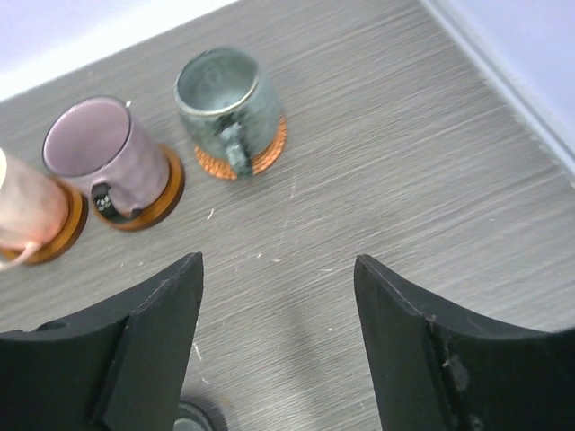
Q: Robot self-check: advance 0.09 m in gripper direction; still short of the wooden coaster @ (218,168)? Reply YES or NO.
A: YES
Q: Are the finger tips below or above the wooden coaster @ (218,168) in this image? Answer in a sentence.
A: In the image, the finger tips are below the wooden coaster @ (218,168).
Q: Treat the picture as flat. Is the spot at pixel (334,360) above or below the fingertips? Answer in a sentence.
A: In the picture, the spot at pixel (334,360) is below the fingertips.
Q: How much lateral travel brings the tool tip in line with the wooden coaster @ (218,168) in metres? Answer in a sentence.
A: The lateral offset of the wooden coaster @ (218,168) from the gripper fingertips is 0.068 m left.
